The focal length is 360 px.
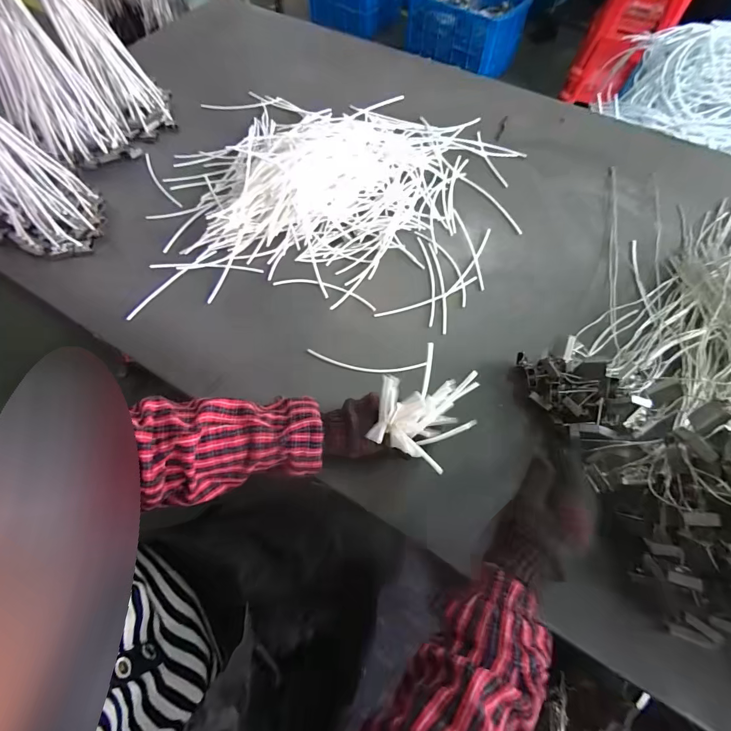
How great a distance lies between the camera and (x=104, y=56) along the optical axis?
750 mm

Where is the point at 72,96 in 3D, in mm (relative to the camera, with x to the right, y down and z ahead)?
(-585, -538, 728)

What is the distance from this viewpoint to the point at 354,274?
627 millimetres

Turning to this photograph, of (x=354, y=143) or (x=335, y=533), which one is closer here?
(x=335, y=533)

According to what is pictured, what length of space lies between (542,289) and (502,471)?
306 mm

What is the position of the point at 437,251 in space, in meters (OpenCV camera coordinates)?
(0.129, -0.204, 0.649)

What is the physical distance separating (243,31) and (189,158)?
67.2cm

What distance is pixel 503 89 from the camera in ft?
2.99

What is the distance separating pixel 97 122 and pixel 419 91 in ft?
2.54

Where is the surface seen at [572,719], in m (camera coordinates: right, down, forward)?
(0.344, 0.587, 0.604)

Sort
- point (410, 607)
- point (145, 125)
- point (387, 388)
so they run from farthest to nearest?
point (145, 125) > point (410, 607) > point (387, 388)

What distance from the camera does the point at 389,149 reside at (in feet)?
2.35

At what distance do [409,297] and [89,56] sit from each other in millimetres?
825

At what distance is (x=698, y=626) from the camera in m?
0.37

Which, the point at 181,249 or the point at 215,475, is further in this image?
the point at 181,249

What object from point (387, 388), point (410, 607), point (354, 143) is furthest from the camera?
point (354, 143)

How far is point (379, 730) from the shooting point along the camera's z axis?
11.32 inches

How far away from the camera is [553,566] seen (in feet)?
1.07

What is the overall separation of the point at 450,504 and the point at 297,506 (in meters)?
0.20

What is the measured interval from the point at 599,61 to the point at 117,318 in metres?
2.67

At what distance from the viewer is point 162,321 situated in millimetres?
595

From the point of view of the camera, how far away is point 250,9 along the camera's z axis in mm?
1103

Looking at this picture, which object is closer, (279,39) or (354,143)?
(354,143)
